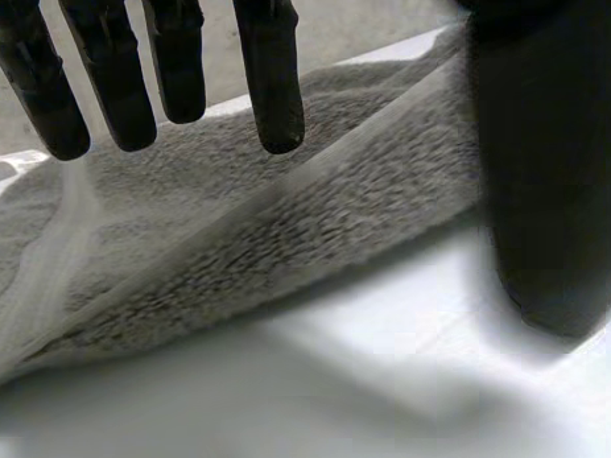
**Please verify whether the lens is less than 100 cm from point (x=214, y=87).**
yes

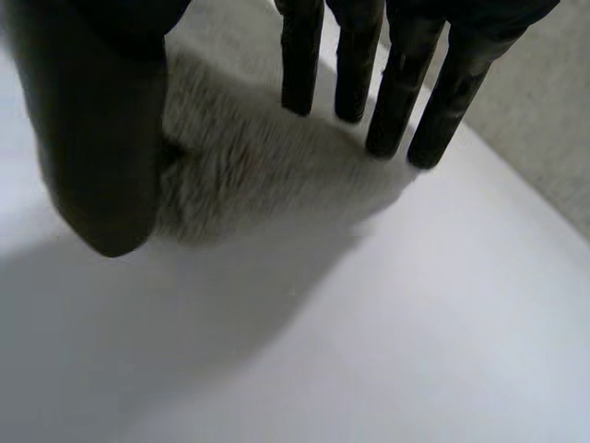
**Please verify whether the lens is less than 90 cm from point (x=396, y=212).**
yes

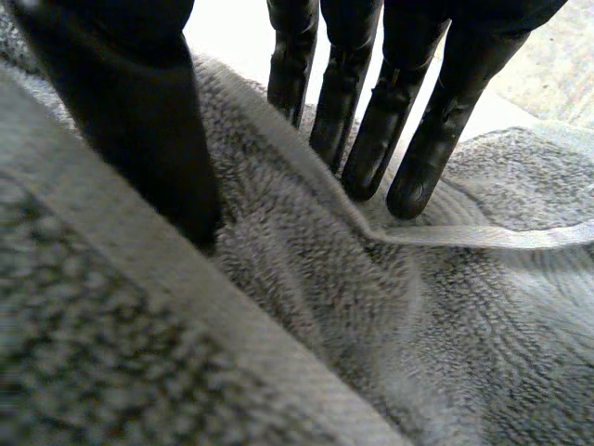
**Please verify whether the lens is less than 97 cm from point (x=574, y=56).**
yes

